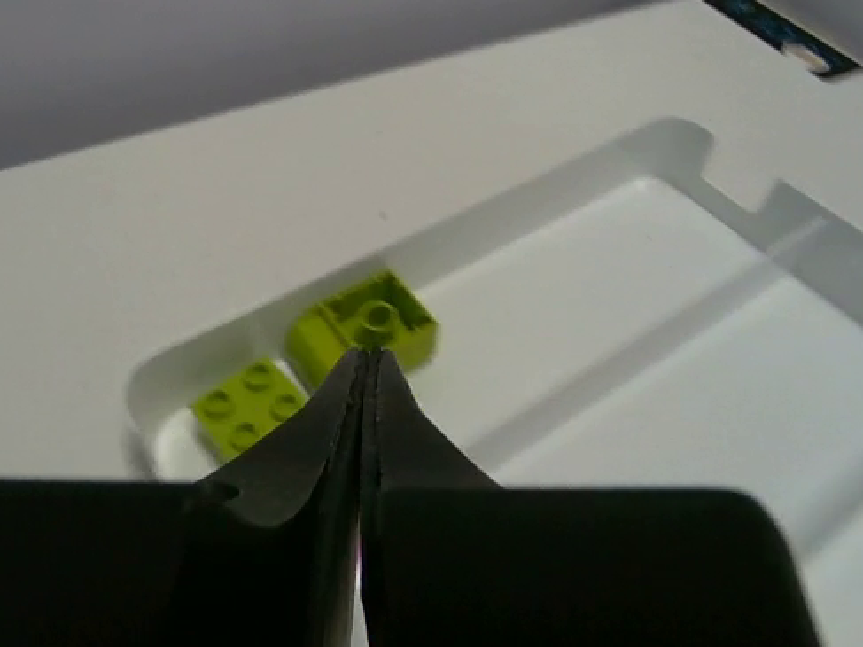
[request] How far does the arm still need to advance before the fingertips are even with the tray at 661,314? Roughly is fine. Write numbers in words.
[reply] eighty-eight millimetres
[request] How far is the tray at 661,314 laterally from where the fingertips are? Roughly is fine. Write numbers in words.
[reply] one hundred twelve millimetres right
